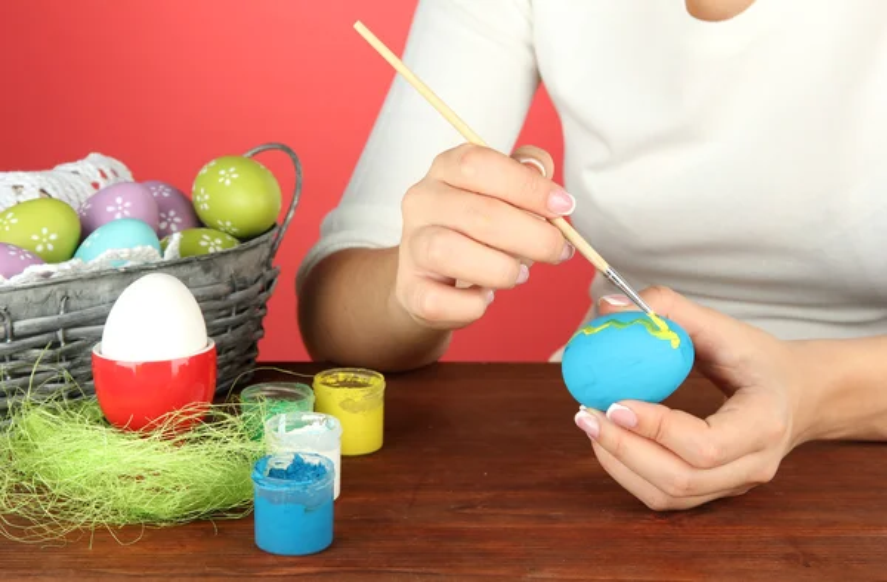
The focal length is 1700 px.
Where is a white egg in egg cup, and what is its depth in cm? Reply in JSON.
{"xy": [154, 356], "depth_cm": 74.9}
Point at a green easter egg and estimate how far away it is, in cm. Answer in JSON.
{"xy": [237, 197], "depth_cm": 89.4}
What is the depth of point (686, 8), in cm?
90.6
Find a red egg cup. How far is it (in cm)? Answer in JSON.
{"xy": [155, 389], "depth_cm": 74.7}
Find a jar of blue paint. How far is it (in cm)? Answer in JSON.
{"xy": [293, 502], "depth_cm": 67.4}
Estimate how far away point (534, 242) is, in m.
0.74
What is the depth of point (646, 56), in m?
0.92
